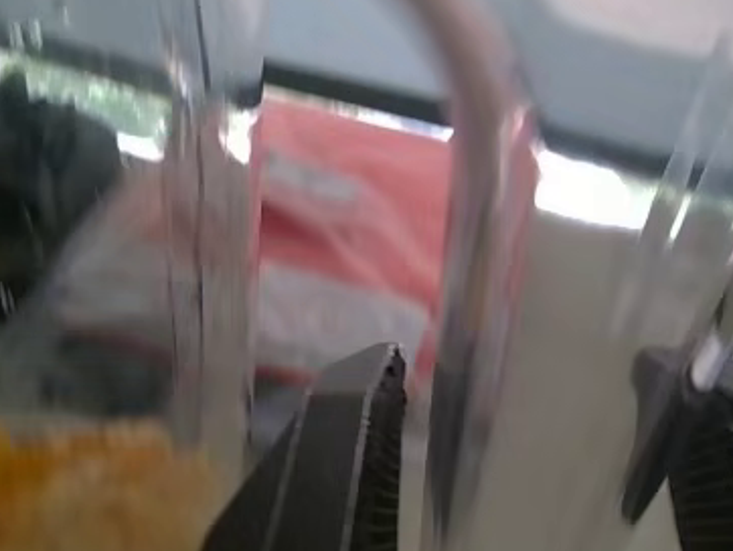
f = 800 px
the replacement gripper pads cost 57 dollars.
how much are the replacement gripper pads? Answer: they cost 57 dollars.
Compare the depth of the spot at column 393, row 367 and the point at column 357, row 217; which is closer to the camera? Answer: The spot at column 393, row 367.
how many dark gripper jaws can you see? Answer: two
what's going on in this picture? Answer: it's a blurry close-up of dark gripper jaws in front of some clear, shiny upright shapes, with something red and white behind them and a fuzzy orange-yellow patch in the bottom left.
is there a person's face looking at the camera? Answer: no, there isn't
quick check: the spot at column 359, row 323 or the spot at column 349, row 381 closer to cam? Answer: The spot at column 349, row 381.
